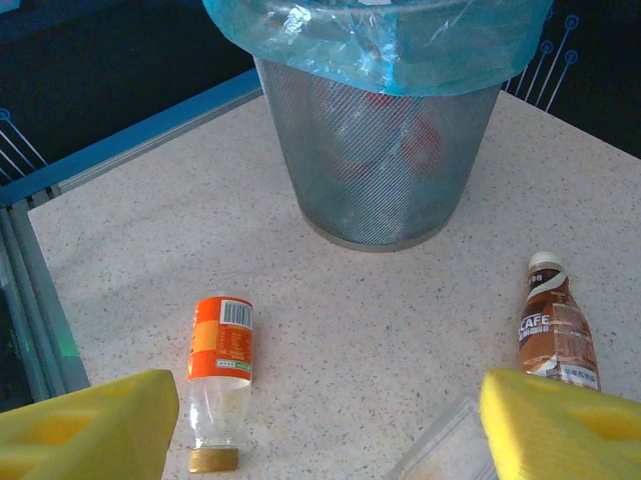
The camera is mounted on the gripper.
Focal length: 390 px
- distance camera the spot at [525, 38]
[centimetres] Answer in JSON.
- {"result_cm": 28.0}
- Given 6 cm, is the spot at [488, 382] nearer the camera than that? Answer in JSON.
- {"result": false}
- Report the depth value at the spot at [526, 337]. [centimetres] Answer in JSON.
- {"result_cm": 35.1}
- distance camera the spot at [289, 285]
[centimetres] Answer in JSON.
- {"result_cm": 45.0}
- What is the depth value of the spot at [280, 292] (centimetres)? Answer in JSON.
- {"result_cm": 44.6}
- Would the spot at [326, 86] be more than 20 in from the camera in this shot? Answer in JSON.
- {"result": false}
